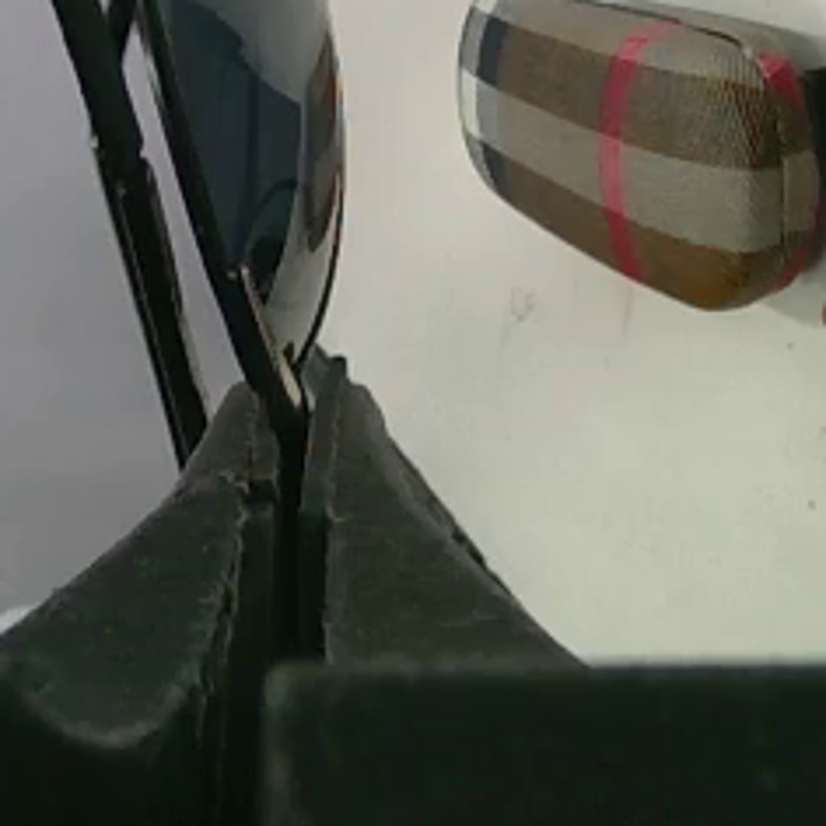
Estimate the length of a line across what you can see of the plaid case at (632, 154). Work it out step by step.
Physical span: about 6.4 cm
Endpoints: (589, 252), (694, 15)
Span in the image = sqrt((694 - 589)^2 + (252 - 15)^2) = 259 px
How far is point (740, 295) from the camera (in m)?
0.296
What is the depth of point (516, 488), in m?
0.472
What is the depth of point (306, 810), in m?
0.031
